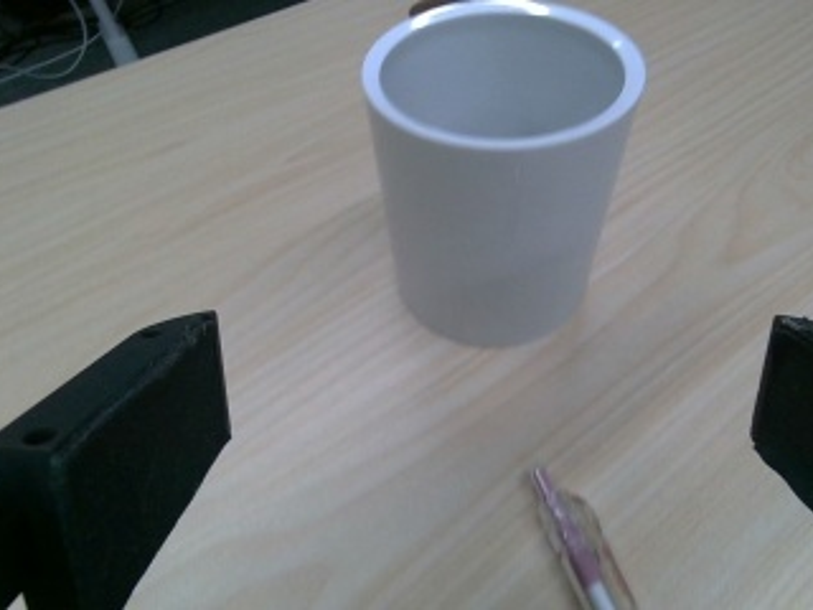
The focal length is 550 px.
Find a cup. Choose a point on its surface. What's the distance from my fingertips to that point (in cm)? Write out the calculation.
Where the fingertips would meet: pixel (489, 336), depth ≈ 11.2 cm
Cup: pixel (499, 179), depth ≈ 15.1 cm
Ahead = object depth − fingertip depth = 15.1 − 11.2 = 3.9 cm
Right of the fingertips ≈ 0.6 cm
Down from the fingertips ≈ -4.1 cm
Distance = √(ahead² + right² + down²) = √(3.9² + 0.6² + (-4.1)²) = 5.7 cm
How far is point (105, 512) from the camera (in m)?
0.061
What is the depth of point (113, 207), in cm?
28.0
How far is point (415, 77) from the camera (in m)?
0.195
